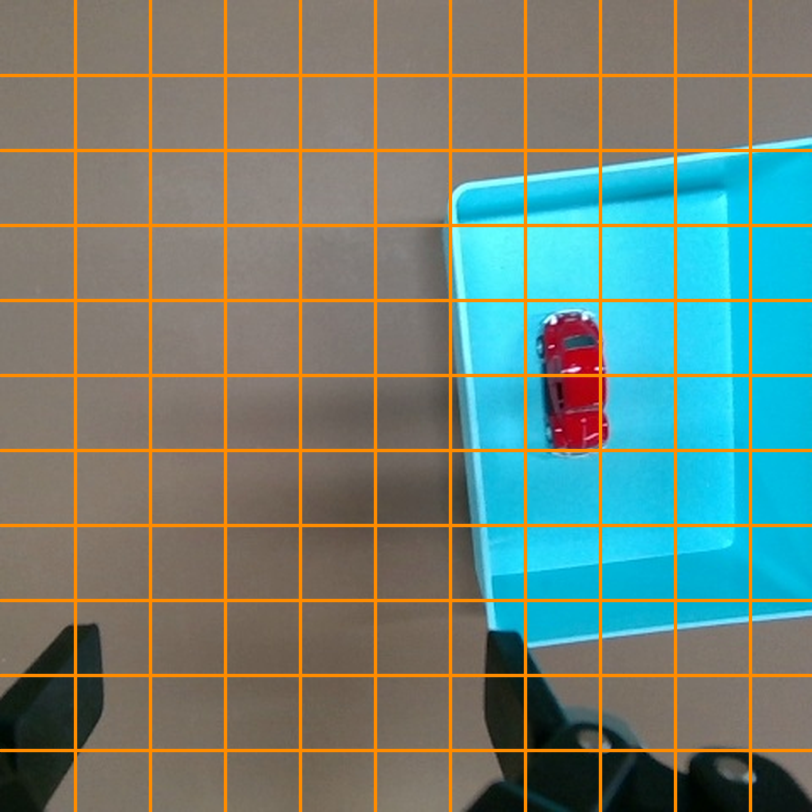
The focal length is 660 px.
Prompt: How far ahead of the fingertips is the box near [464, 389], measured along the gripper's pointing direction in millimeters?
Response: Measured along the approach axis, the fingertips are short of the box near [464, 389] by 318 millimeters.

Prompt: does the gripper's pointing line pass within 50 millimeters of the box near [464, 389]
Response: no

